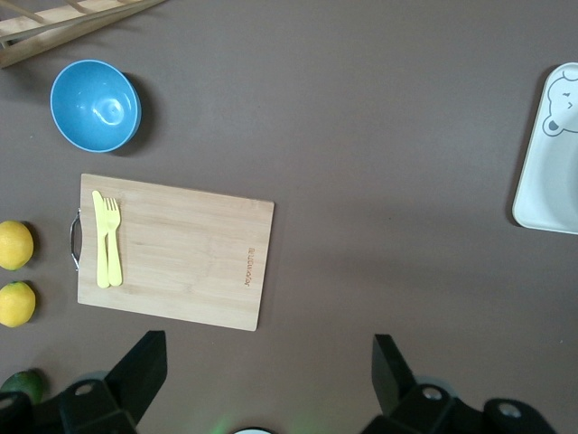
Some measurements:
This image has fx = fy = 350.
the cutting board breadth - 32.9 centimeters
the cutting board depth value - 60.8 centimeters
